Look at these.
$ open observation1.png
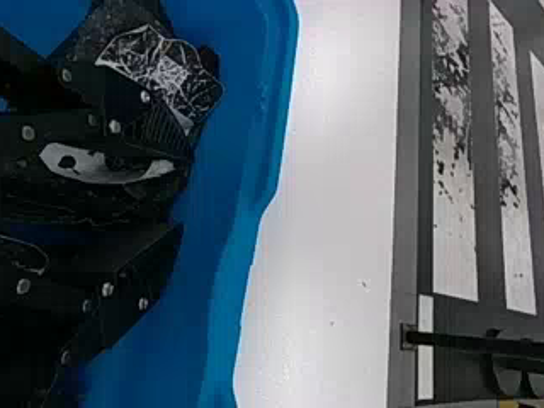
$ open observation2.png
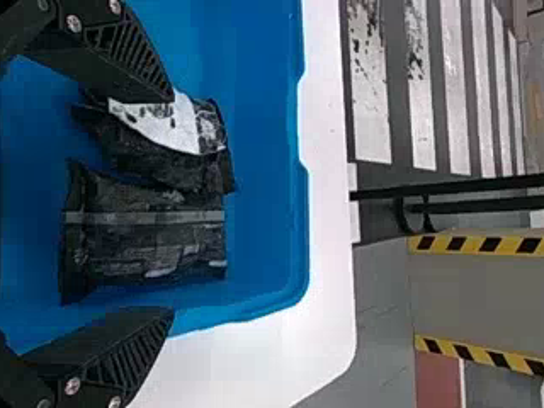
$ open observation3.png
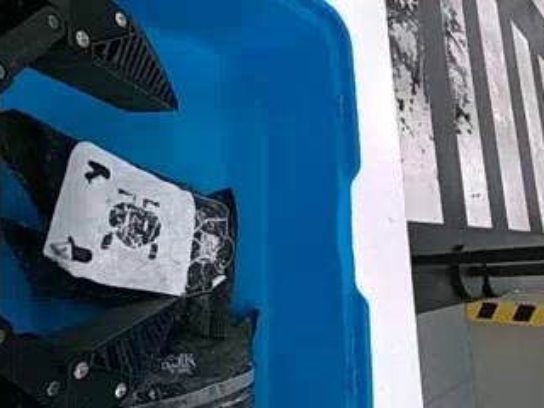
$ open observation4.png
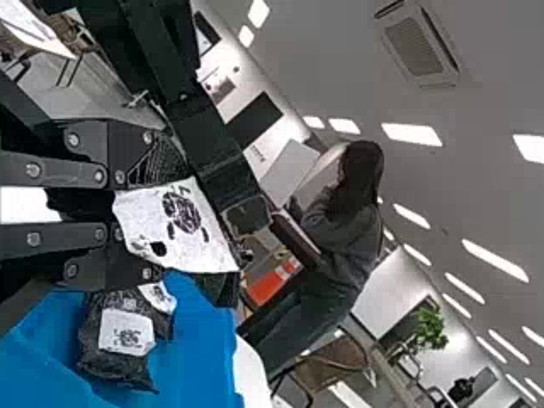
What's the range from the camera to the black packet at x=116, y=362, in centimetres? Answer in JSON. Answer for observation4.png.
{"value_cm": 36.5}

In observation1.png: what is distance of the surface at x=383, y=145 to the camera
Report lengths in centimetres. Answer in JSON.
{"value_cm": 34.0}

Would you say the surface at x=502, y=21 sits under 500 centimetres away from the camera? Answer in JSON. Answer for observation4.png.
{"value": true}

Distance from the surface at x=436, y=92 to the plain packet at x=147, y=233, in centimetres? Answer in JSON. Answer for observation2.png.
{"value_cm": 297.2}

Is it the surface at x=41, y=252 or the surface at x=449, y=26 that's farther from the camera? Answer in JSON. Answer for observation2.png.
{"value": "surface at x=449, y=26"}

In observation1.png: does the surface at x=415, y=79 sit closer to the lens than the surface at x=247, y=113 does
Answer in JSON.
{"value": false}

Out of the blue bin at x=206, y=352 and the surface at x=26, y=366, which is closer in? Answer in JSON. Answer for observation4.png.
{"value": "surface at x=26, y=366"}

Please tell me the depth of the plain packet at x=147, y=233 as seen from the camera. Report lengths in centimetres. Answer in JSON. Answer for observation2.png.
{"value_cm": 25.5}

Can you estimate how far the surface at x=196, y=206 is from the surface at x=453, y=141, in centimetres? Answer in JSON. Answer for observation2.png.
{"value_cm": 316.3}

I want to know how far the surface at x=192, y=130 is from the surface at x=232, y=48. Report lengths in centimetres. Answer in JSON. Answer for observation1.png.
{"value_cm": 5.0}

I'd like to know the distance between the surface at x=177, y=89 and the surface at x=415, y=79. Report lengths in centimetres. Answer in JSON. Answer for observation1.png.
{"value_cm": 185.9}

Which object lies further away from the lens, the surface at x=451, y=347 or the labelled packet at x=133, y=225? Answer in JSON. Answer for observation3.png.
{"value": "surface at x=451, y=347"}

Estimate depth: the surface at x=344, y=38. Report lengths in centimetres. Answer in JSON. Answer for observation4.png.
{"value_cm": 424.6}

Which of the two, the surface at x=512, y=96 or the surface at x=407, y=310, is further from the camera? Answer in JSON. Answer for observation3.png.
{"value": "surface at x=512, y=96"}

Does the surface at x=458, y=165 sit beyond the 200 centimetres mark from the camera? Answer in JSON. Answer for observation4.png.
{"value": true}

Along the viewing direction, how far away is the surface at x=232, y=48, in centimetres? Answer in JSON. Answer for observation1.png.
{"value_cm": 20.4}

